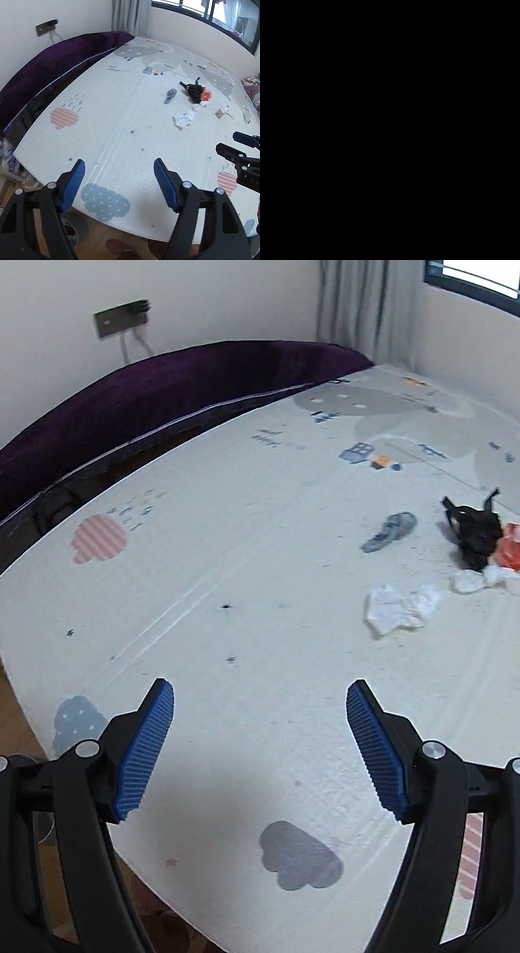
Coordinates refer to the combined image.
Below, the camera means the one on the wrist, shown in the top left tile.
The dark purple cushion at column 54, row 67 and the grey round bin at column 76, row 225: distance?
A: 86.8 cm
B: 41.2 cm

A

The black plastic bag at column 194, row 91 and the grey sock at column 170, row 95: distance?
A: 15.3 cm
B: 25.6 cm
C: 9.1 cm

A

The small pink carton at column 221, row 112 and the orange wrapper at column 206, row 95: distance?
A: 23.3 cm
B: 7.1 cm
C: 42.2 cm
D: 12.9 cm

D

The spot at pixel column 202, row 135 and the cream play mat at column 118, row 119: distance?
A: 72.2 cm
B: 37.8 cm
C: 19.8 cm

B

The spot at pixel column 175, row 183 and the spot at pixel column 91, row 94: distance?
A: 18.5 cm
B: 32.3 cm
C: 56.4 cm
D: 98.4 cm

C

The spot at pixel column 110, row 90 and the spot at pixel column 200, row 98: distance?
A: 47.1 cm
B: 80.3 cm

A

